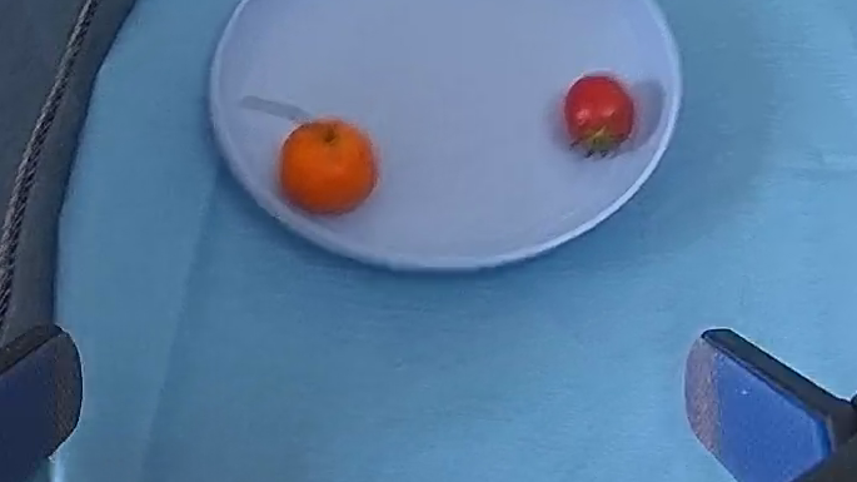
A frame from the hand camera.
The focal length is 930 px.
The orange @ (328, 170) has a width of 3.9cm.
Between the pale blue plate @ (439, 29) and the orange @ (328, 170), the one more in the foreground is the orange.
Measured from the camera, the red tomato @ (599, 114) is 37.3cm away.
